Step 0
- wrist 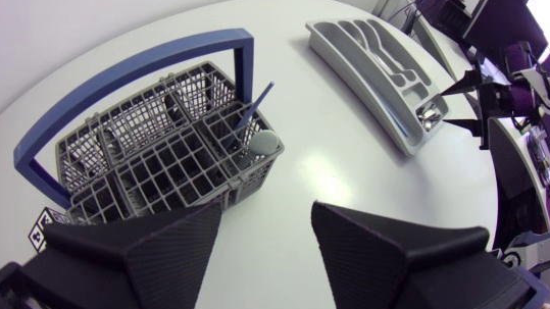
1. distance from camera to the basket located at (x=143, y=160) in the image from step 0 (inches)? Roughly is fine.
~7 in
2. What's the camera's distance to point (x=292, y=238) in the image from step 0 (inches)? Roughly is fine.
~12 in
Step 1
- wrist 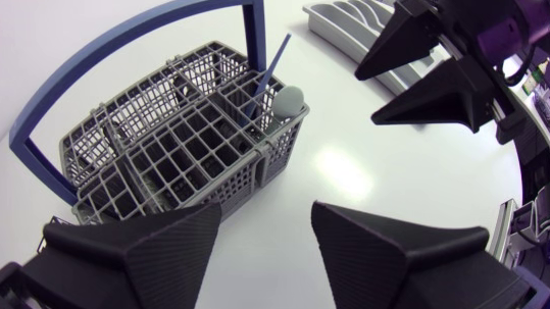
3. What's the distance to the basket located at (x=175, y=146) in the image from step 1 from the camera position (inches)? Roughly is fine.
~7 in
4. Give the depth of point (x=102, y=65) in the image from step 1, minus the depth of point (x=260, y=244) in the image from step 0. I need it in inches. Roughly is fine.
3 in
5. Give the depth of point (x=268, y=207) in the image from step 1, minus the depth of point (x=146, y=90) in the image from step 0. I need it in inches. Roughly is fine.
2 in
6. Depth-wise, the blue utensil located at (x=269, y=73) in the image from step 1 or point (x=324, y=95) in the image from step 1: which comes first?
The blue utensil located at (x=269, y=73) in the image from step 1
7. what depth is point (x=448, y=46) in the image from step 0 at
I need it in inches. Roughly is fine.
~32 in
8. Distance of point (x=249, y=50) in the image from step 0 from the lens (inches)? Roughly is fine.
~7 in
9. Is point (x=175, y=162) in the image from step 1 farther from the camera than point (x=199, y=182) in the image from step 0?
No
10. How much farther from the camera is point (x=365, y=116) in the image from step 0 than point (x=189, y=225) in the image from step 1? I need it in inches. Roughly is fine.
14 in
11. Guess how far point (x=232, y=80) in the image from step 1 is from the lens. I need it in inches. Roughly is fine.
~8 in
